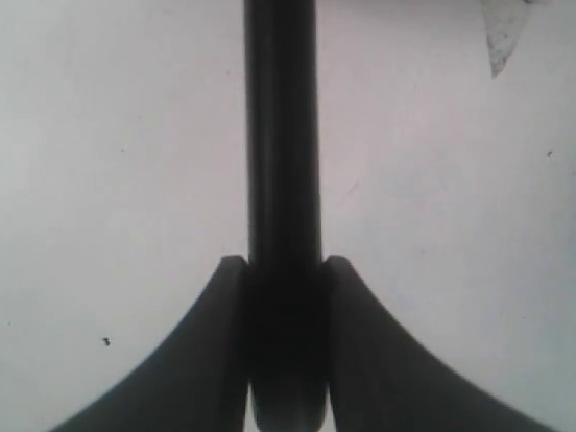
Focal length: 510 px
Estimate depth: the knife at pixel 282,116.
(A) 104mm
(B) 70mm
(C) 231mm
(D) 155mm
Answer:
A
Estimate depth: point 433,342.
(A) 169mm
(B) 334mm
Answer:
A
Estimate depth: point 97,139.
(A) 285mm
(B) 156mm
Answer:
B
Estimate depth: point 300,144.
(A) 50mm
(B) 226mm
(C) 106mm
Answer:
C
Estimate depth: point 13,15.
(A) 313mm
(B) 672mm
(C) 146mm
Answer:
C
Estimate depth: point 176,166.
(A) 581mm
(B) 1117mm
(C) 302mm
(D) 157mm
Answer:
D
